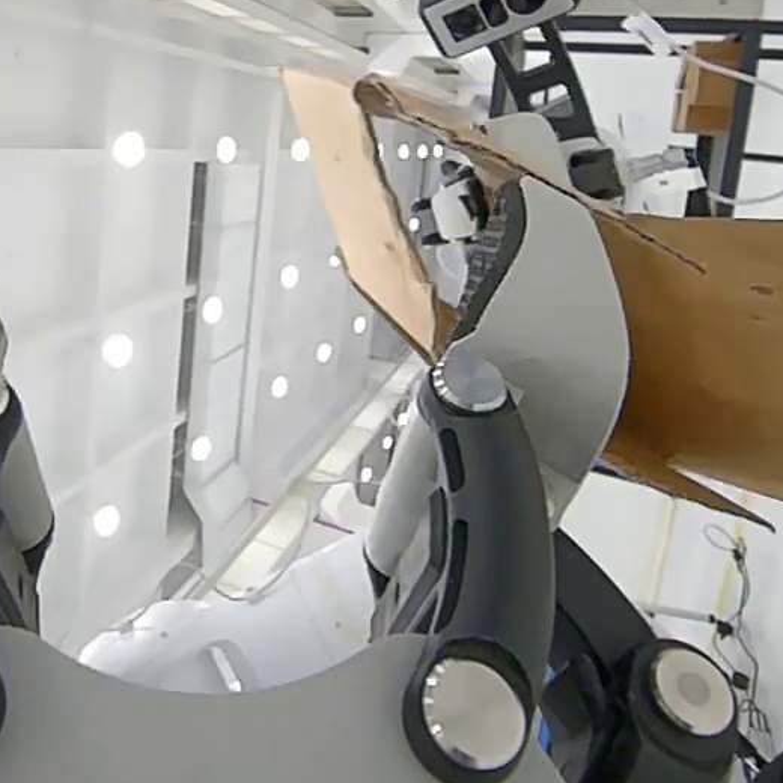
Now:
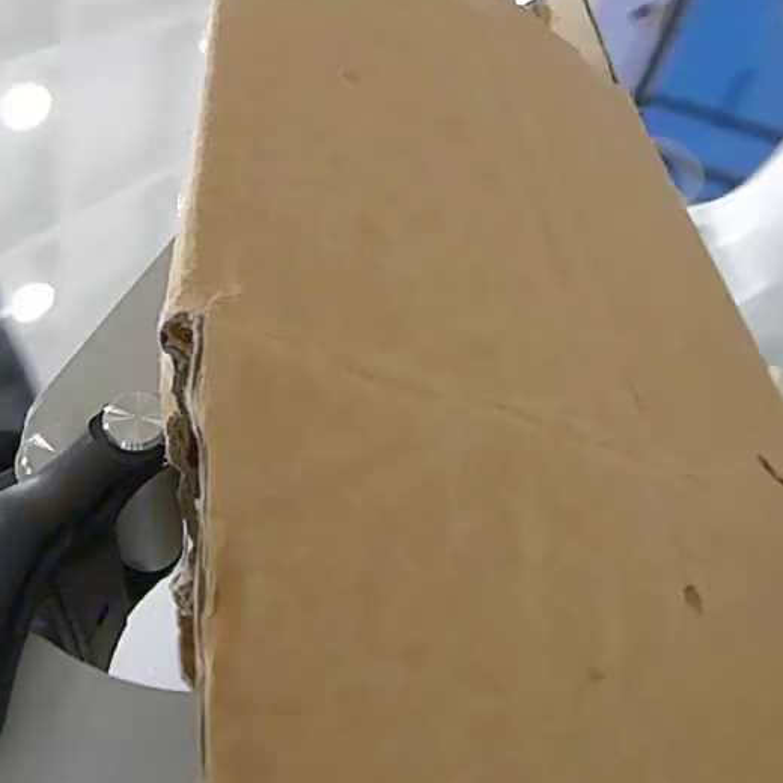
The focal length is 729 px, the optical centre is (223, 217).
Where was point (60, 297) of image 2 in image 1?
out of view
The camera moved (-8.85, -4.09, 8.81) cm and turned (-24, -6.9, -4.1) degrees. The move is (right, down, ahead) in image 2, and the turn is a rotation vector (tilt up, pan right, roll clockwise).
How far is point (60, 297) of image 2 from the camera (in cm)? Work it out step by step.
In image 1: out of view, so can't triangulate
Depth ≈ 471.9 cm
